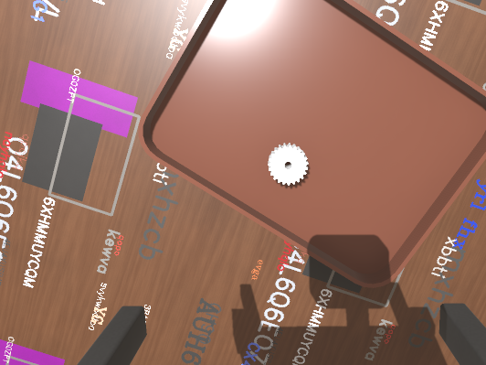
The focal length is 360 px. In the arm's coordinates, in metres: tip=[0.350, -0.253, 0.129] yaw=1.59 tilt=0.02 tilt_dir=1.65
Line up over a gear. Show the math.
Gear: pixel (288, 170)
Spot straight below the gripper: (280, 191)
Error right in the image ≈ 0.005 m
Error up in the image ≈ 0.020 m
Image right, in the arm's axes = (cos(yaw), sin(yaw)) = (cos(1.59), sin(1.59)) = (-0.019, 1.000)
Image up, in the arm's axes = (-sin(yaw), cos(yaw)) = (-1.000, -0.019)
Move = error right * image right + error up * image up = 0.005 * (-0.019, 1.000) + 0.020 * (-1.000, -0.019) = (-0.020, 0.005) m
Goal = tip + move = (0.350, -0.253) + (-0.020, 0.005) = (0.330, -0.248) m
Distance to move = sqrt((-0.020)^2 + 0.005^2) = 0.021 m
Lined up before the move (within 0.02 m)? 0.021 >= 0.02, so no
